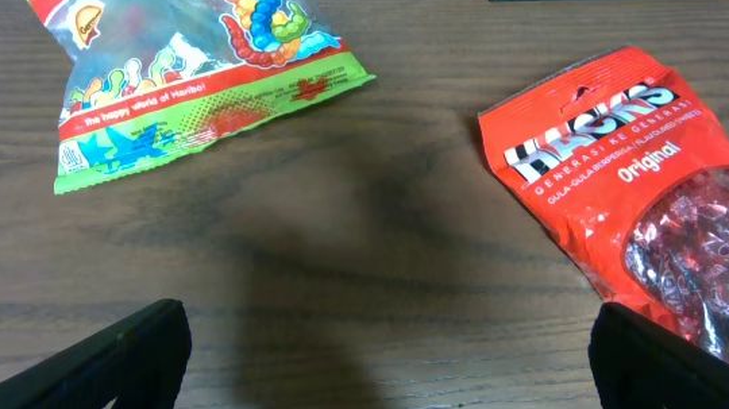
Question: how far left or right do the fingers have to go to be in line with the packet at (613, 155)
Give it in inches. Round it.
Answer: 4 to the right

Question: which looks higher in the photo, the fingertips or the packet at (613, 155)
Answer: the packet at (613, 155)

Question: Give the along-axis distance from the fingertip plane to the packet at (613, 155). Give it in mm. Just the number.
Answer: 98

